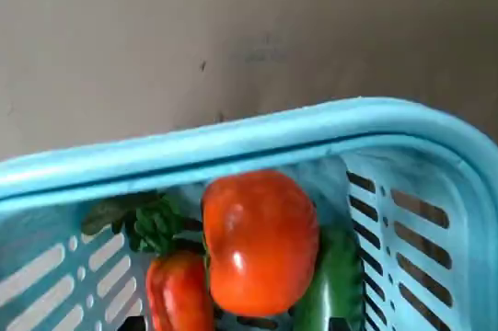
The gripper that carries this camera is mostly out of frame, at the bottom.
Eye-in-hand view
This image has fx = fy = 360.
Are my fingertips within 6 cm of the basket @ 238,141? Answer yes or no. no
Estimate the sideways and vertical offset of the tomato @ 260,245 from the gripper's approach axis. right by 0.9 cm, then up by 2.7 cm
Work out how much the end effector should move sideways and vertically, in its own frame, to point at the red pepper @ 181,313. left by 4.2 cm, then down by 2.7 cm
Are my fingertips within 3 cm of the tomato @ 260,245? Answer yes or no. no
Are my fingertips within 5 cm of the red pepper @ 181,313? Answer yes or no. no
